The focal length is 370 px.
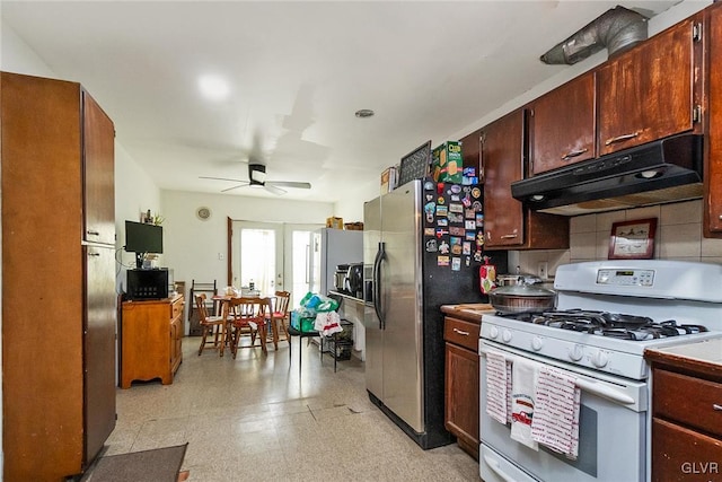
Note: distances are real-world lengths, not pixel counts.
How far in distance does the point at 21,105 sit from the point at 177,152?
241 centimetres

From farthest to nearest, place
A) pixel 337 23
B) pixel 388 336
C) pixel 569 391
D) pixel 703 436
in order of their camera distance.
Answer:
pixel 388 336 > pixel 337 23 > pixel 569 391 > pixel 703 436

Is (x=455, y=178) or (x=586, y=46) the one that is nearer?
(x=586, y=46)

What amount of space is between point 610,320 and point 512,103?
1.87 m

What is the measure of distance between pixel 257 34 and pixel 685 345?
239 centimetres

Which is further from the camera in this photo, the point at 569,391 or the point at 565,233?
the point at 565,233

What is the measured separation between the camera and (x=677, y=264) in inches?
66.9

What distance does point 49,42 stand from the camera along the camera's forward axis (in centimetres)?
210

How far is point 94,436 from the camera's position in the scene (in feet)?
6.89

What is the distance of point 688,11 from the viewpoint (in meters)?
1.78

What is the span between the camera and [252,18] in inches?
73.7

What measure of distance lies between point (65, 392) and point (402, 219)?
219 cm

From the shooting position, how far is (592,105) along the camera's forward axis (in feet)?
6.20

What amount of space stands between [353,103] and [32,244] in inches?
86.3

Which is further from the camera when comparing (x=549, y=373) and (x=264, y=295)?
(x=264, y=295)

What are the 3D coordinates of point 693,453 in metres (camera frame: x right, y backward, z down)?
(1.06, -1.18, 0.68)

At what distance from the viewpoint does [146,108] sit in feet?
9.82

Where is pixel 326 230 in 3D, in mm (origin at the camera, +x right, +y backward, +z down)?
(-486, -5246, -143)

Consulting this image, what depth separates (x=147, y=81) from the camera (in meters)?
2.54

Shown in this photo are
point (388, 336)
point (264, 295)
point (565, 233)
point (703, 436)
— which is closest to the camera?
point (703, 436)

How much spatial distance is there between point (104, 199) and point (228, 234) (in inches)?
177

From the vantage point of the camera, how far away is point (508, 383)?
72.0 inches

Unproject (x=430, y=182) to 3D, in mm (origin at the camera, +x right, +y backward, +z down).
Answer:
(471, -2521, -398)
